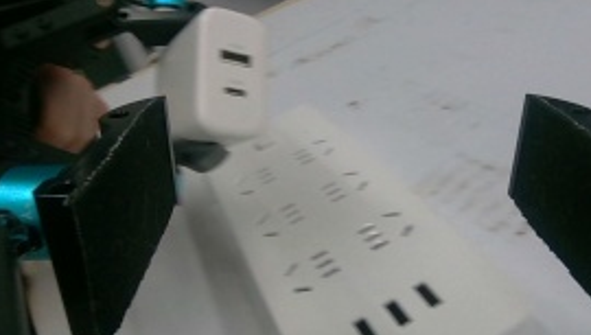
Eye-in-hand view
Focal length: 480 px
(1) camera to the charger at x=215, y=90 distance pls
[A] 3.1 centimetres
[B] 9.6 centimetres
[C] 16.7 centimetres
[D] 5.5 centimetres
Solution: [C] 16.7 centimetres
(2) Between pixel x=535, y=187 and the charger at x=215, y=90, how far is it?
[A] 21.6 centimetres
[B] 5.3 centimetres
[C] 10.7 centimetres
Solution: [C] 10.7 centimetres
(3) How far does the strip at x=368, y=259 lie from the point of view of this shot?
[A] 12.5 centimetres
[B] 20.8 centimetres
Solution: [B] 20.8 centimetres
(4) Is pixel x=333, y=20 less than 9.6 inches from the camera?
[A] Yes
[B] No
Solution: [B] No
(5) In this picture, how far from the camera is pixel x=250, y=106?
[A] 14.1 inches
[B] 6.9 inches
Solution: [B] 6.9 inches
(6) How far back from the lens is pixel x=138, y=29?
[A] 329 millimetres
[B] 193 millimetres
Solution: [B] 193 millimetres
